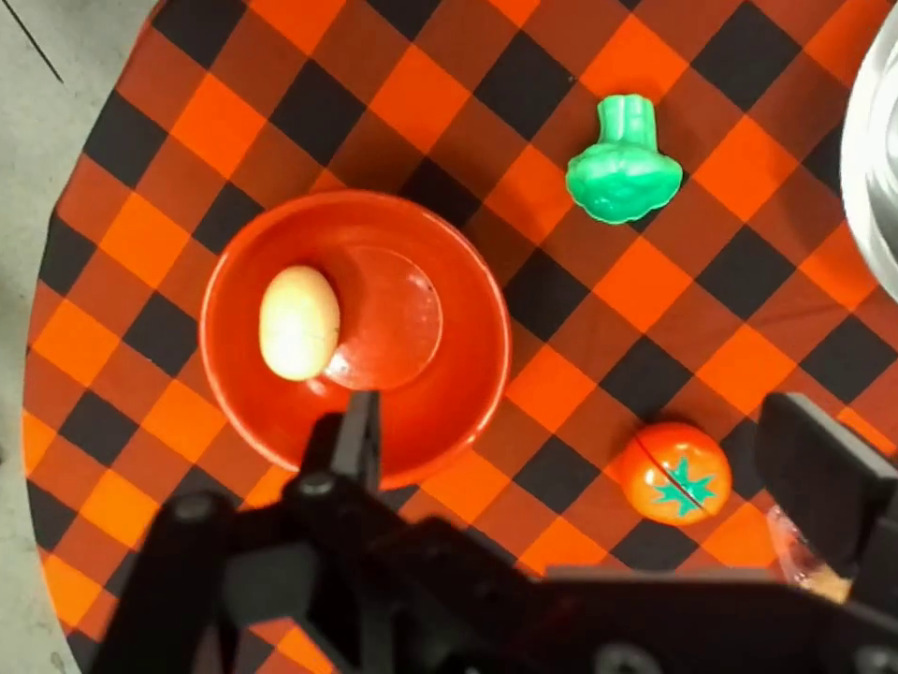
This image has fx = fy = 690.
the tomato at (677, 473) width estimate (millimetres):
57
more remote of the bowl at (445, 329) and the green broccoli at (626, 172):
bowl
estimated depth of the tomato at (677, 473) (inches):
15
